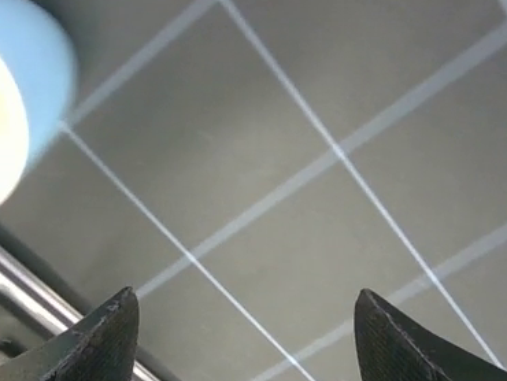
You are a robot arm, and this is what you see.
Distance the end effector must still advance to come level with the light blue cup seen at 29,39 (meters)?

Approximately 0.109 meters.

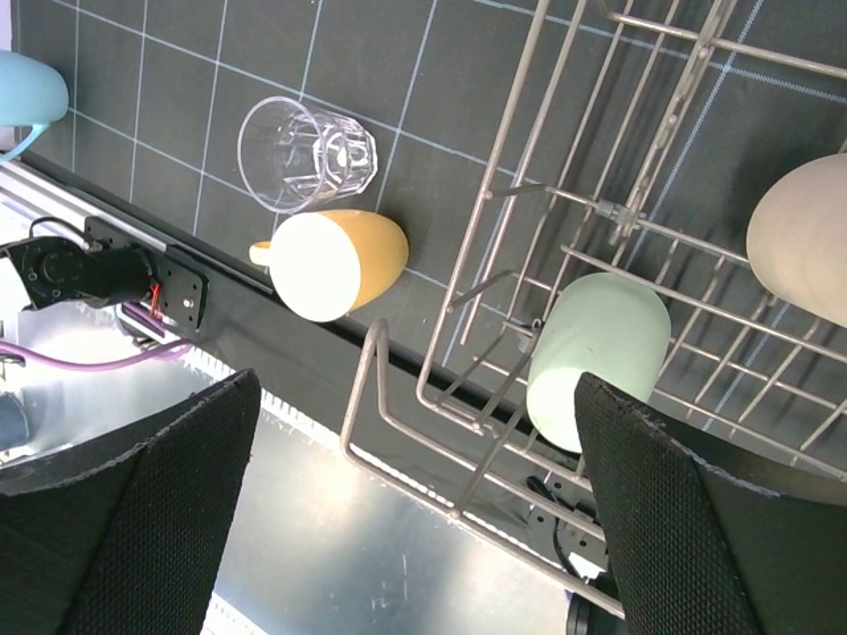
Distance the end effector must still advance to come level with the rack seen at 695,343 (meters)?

Approximately 0.145 meters.

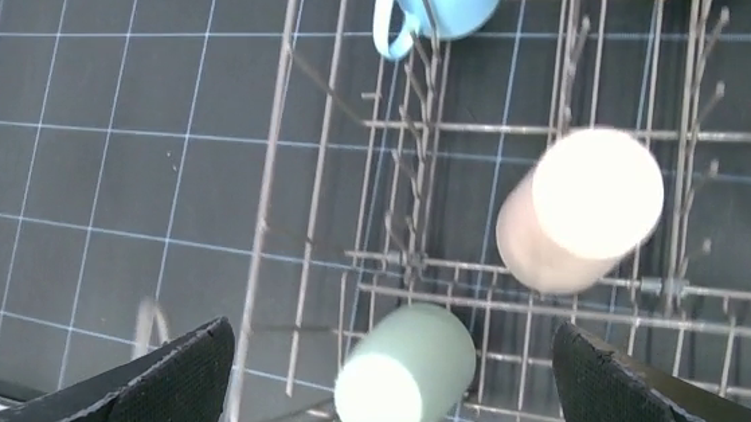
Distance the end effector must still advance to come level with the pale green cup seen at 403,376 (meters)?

Approximately 0.056 meters.

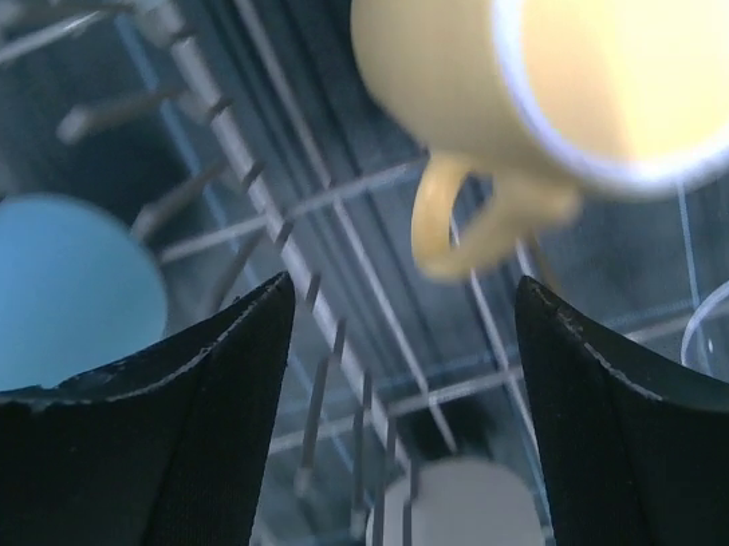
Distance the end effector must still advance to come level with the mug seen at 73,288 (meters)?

Approximately 0.015 meters.

